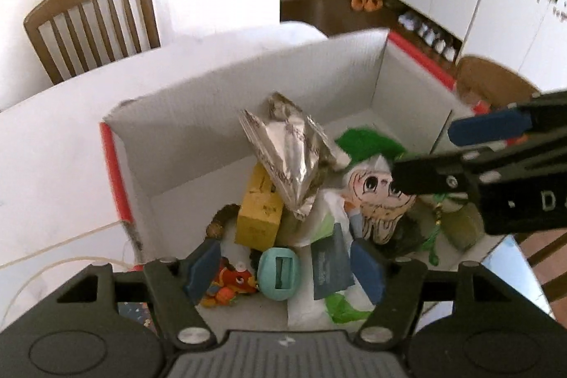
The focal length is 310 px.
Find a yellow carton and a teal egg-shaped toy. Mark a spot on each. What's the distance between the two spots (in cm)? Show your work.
Yellow carton: at (258, 215), depth ~ 22.6 cm
Teal egg-shaped toy: at (279, 274), depth ~ 21.7 cm
Difference across the image ~ 4.5 cm
Depth difference = 22.6 - 21.7 = 0.9 cm
Total distance = sqrt(difference across the image**2 + depth difference**2) = sqrt(4.5**2 + 0.9**2) = 4.6 cm
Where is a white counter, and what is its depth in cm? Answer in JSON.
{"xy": [40, 151], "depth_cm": 32.1}
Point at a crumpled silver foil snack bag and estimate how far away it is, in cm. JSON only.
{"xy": [289, 159], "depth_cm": 23.9}
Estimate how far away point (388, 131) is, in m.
0.347
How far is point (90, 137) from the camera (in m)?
0.335
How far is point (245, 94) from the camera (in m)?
0.261
